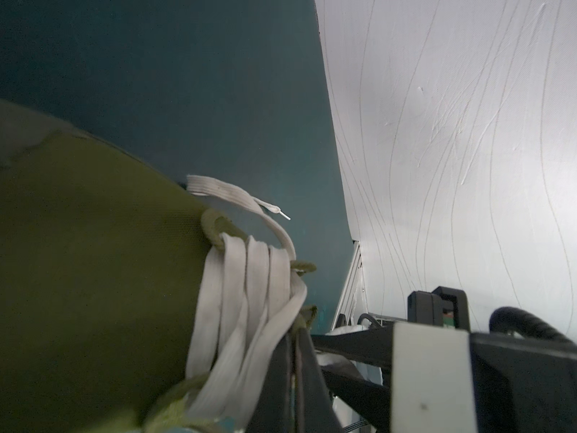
Would you say point (388, 143) is behind point (447, 31), depth-wise, from the camera's view?
=> yes
Would you say point (316, 362) is behind point (51, 34), depth-wise, from the camera's view?
=> no
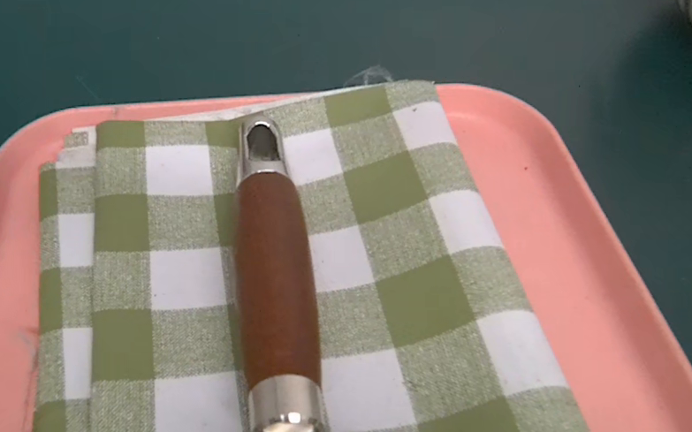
Would you say point (490, 262) is behind point (106, 124), depth-wise, from the camera's view?
=> no
Would you say point (46, 196) is behind point (80, 64), depth-wise, from the camera's view?
=> no
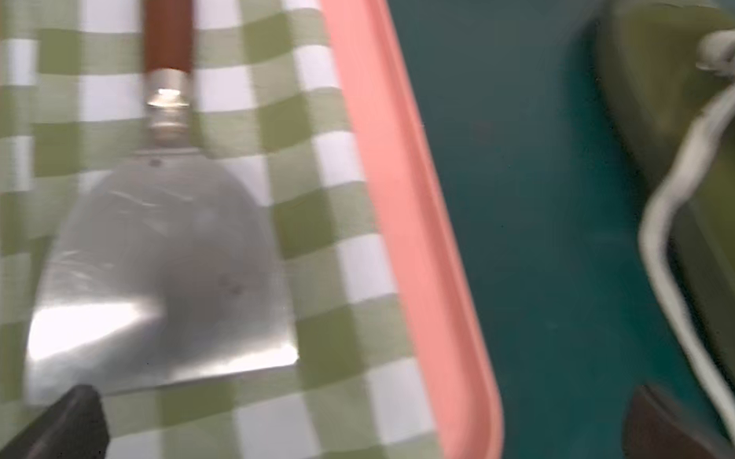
Would you say point (78, 313) is behind point (463, 304), depth-wise, from the camera's view?
=> no
Would you say point (398, 239) is behind point (349, 11), depth-wise, from the camera's view?
=> no
